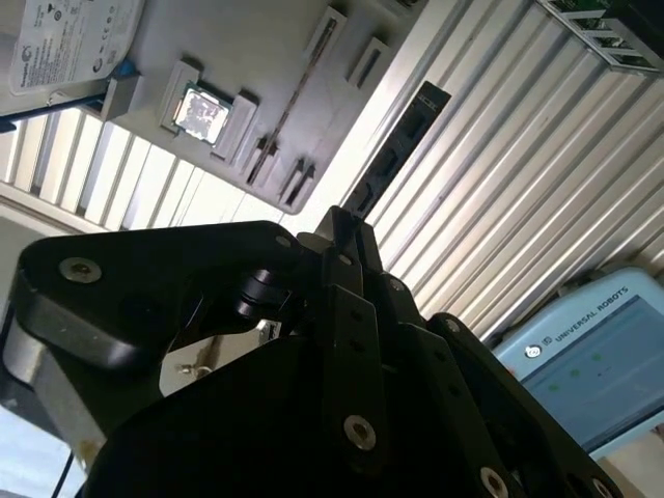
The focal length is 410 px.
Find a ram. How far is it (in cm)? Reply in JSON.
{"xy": [398, 145], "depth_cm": 13.8}
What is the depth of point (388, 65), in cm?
30.7
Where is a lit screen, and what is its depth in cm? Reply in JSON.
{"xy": [591, 363], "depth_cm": 41.8}
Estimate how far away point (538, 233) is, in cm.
38.2
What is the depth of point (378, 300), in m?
0.117
